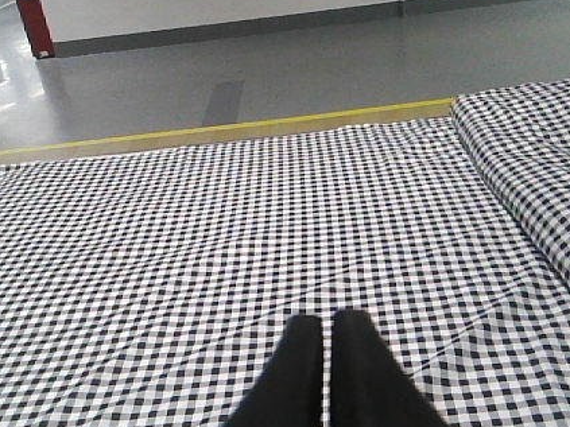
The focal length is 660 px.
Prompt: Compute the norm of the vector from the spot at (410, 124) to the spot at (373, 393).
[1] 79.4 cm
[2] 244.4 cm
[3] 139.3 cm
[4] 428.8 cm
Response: 3

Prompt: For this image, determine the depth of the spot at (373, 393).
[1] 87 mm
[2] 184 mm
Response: 1

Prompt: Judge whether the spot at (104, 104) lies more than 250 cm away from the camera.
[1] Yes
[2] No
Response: 1

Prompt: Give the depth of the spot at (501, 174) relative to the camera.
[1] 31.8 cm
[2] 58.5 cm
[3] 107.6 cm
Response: 3

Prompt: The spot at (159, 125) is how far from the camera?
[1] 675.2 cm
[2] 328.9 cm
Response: 2

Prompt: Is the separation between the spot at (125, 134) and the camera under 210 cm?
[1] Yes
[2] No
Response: 2

